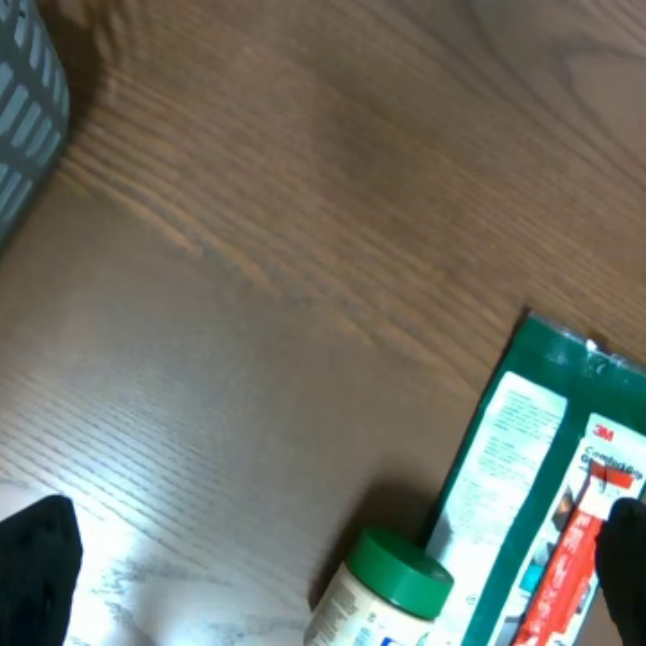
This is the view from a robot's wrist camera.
Query: How far in the gripper's pointing direction does the jar lie beyond the fingertips? Roughly is fine.
Result: around 16cm
Query: To center the gripper's aim on the jar, which vertical direction in the camera picture?
Result: down
Query: Give me the fingertip distance to the round green plastic lid. Roughly is fine.
Result: around 27cm
Query: Could you work out how far sideways the hand must move to line up with the jar? Roughly is fine.
Result: 3cm right
